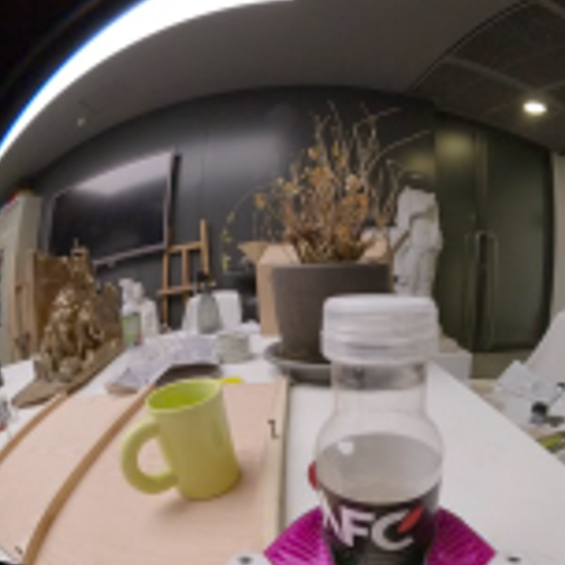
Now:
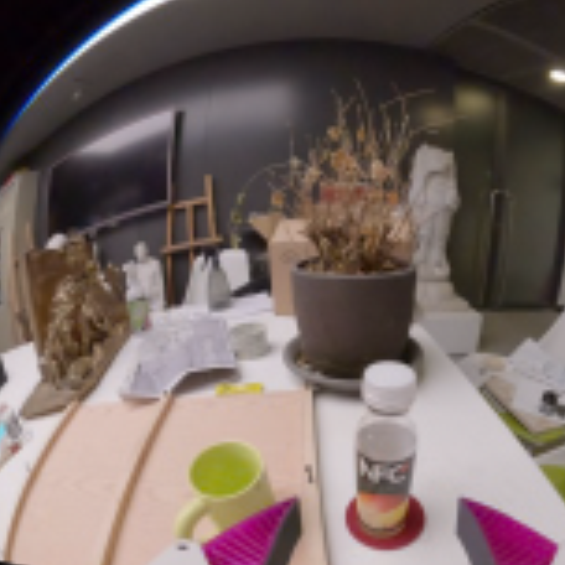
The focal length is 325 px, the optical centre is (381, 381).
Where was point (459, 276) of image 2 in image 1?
[447, 320]
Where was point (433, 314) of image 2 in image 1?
hidden
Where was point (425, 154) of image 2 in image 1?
[408, 196]
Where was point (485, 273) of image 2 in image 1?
[473, 316]
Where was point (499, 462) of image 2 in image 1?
[480, 429]
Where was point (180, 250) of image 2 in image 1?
[175, 293]
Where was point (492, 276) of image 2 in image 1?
[481, 319]
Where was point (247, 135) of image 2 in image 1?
[240, 182]
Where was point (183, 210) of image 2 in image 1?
[179, 254]
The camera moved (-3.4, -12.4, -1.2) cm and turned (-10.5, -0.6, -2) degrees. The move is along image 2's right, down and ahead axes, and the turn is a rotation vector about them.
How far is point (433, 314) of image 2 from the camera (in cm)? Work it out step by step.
In image 1: hidden, so can't triangulate
Depth ≈ 222.7 cm
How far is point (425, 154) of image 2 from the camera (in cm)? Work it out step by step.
In image 1: (408, 196)
Lens distortion: too large to triangulate
Depth ≈ 181.4 cm
